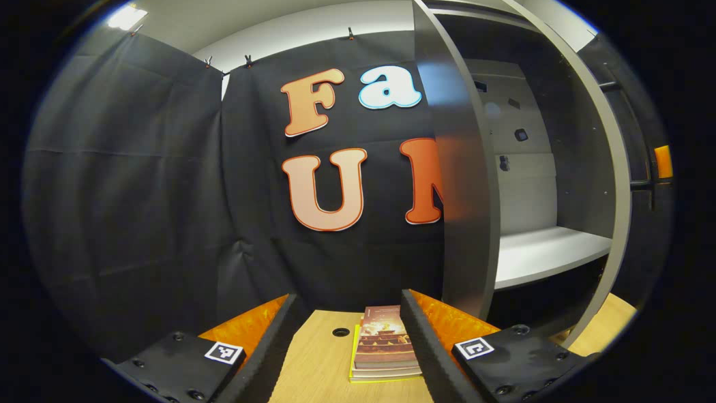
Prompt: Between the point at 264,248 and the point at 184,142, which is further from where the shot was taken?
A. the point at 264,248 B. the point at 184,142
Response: A

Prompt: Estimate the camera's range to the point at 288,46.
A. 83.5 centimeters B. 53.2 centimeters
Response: A

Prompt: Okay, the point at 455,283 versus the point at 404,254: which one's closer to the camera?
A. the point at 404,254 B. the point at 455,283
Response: B

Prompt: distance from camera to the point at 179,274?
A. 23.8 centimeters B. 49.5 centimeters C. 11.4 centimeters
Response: B

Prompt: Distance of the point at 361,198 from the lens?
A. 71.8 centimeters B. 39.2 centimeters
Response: A

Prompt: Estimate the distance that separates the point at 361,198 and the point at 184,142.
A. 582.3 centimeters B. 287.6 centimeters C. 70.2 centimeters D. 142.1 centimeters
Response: C

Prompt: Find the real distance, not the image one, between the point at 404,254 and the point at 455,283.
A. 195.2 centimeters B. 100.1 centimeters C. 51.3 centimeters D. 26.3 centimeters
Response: D

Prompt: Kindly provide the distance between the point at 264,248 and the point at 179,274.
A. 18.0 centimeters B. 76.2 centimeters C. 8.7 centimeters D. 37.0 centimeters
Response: D

